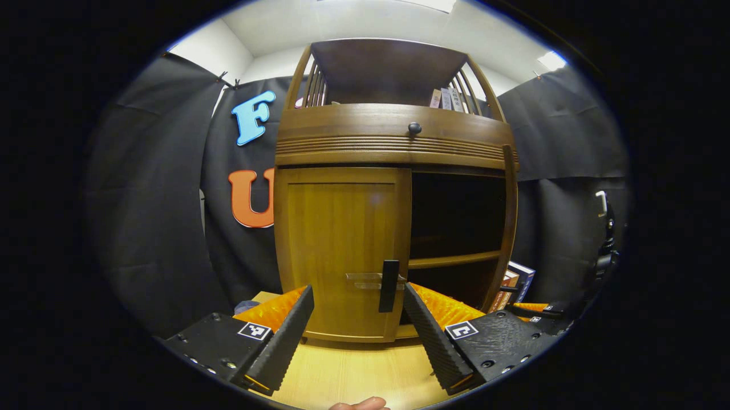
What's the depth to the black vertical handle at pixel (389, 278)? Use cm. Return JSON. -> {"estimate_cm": 32.7}
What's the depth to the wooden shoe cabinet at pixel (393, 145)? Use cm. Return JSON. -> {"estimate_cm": 33.5}
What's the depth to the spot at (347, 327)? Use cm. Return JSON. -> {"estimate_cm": 36.9}
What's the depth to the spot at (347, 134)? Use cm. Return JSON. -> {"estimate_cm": 33.5}
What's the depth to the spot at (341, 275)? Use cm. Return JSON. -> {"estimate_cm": 35.3}
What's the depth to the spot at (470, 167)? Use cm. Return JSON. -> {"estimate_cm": 34.1}
